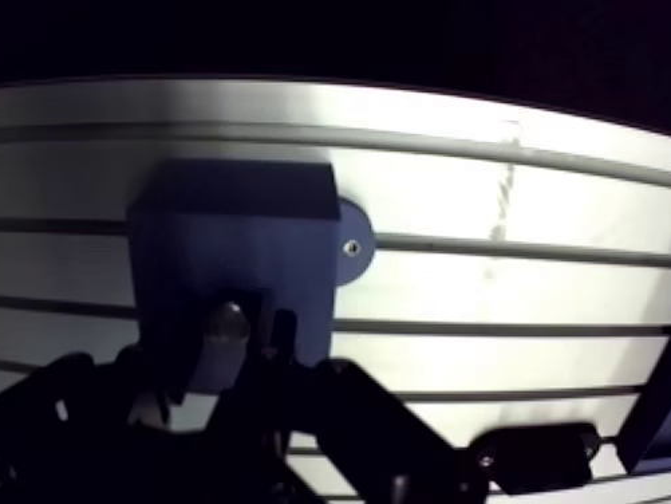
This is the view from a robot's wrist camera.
From the camera, how far is the spot at <375, 225>?
[1] 0.372 m
[2] 0.247 m
[2] 0.247 m

From the camera, how far is the spot at <131, 232>?
[1] 0.640 m
[2] 0.087 m
[3] 0.329 m
[4] 0.169 m
[4] 0.169 m

From the camera, how far is the spot at <72, 330>?
[1] 0.122 m
[2] 0.268 m
[3] 0.588 m
[2] 0.268 m

From the camera, how far is the spot at <484, 334>?
[1] 0.557 m
[2] 1.100 m
[3] 0.143 m
[4] 0.282 m
[4] 0.282 m

From the camera, how far is the spot at <406, 389>?
[1] 0.592 m
[2] 0.293 m
[2] 0.293 m

